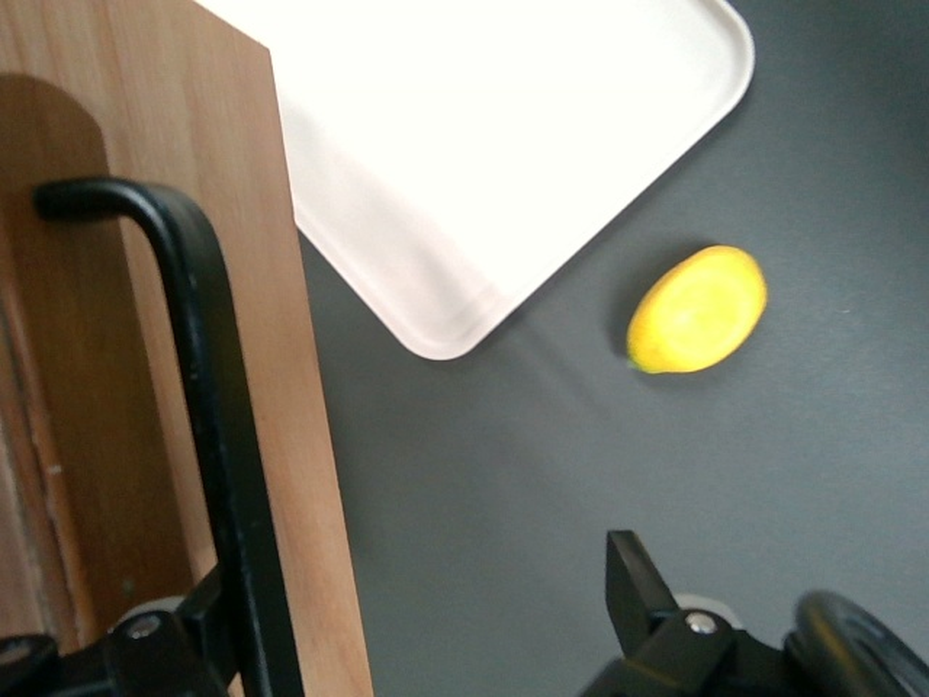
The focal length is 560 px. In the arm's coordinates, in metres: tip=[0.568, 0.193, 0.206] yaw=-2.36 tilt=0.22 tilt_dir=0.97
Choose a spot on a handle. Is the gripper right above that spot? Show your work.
Handle: at (219, 394)
Going straight down, the gripper lands at: (530, 372)
Offset right in the picture ≈ -0.028 m
Offset up in the picture ≈ 0.052 m, ignoring height (the point only appears below the landing spot because of the viewpoint)
Picture right, in the arm's axes = (cos(yaw), sin(yaw)) = (cos(-2.36), sin(-2.36)) = (-0.710, -0.704)
Picture up, in the arm's axes = (-sin(yaw), cos(yaw)) = (0.704, -0.710)
Move = offset right * picture right + offset up * picture up = -0.028 * (-0.710, -0.704) + 0.052 * (0.704, -0.710) = (0.056, -0.017) m
Target = tip + move = (0.568, 0.193) + (0.056, -0.017) = (0.624, 0.176) m
Length of the move = sqrt(0.056^2 + (-0.017)^2) = 0.059 m
Lined up (within 0.02 m)? 0.059 >= 0.02, so no
